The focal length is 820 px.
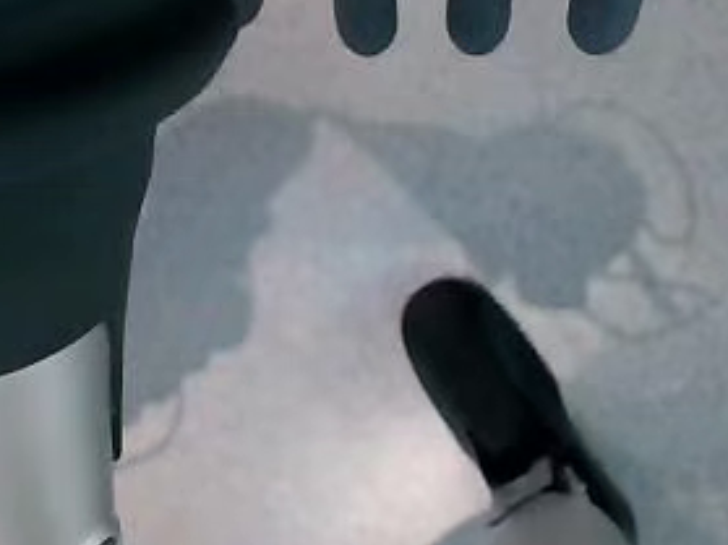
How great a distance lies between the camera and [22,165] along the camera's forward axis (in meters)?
0.066

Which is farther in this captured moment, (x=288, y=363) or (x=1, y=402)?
(x=288, y=363)

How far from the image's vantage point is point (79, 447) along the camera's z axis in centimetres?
12.9

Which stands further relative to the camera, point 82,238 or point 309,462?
point 309,462

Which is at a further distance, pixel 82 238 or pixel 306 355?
pixel 306 355

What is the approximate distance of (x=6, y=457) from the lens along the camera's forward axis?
0.403 feet

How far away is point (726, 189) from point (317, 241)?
10.29 inches

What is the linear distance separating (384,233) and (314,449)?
15.2 centimetres

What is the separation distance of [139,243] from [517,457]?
0.994 ft

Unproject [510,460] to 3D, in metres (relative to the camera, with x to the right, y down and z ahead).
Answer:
(0.083, 0.106, 0.473)

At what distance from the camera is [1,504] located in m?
0.126

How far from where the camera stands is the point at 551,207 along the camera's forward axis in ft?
1.684

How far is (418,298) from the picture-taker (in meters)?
0.526

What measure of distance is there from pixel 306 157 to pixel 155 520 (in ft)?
0.886

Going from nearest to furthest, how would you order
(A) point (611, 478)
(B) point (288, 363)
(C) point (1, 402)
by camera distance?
(C) point (1, 402)
(A) point (611, 478)
(B) point (288, 363)

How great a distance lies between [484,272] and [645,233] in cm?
10.2

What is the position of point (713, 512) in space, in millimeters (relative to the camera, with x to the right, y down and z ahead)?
(204, 139, 487)

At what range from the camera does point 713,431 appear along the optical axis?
1.601 ft

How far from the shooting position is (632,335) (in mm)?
500

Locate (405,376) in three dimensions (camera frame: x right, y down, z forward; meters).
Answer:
(0.028, 0.068, 0.546)

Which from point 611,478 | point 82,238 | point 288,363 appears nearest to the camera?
point 82,238

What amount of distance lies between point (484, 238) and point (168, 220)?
22.6cm

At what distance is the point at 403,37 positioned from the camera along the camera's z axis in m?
0.542
